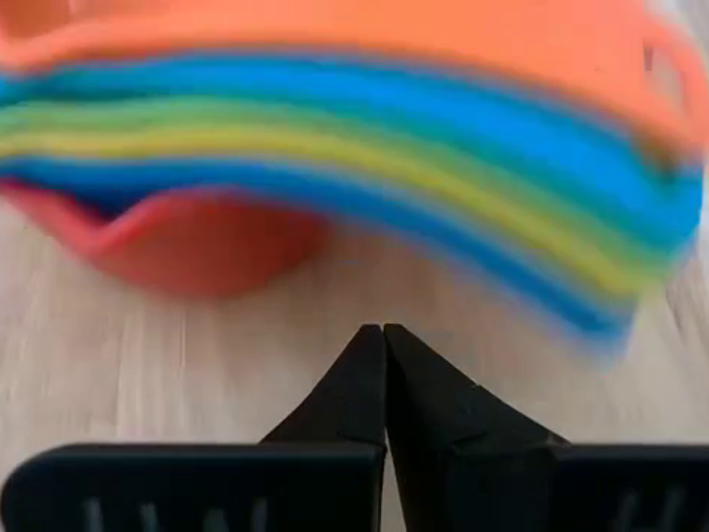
Tell me the distance from the viewpoint to the point at (364, 254).
a. 2.8 inches
b. 5.0 inches
-> b. 5.0 inches
Are the camera and the point at (80, 327) separated by more than 2 inches?
a. No
b. Yes
-> b. Yes
How far is the point at (678, 383) from where the picture was taken?
a. 4.6 inches
b. 9.6 inches
-> a. 4.6 inches
Tell me the distance from the camera to the point at (114, 281).
a. 4.8 inches
b. 9.9 inches
c. 20.3 inches
-> a. 4.8 inches
Say the depth of the point at (9, 429).
a. 4.1 inches
b. 7.0 inches
-> a. 4.1 inches
Let me know the depth of the point at (238, 370).
a. 11.1 inches
b. 2.8 inches
c. 4.5 inches
d. 7.0 inches
-> c. 4.5 inches
Could you estimate how far the point at (708, 439) is from the camera?
a. 2.4 inches
b. 4.3 inches
c. 7.8 inches
-> b. 4.3 inches
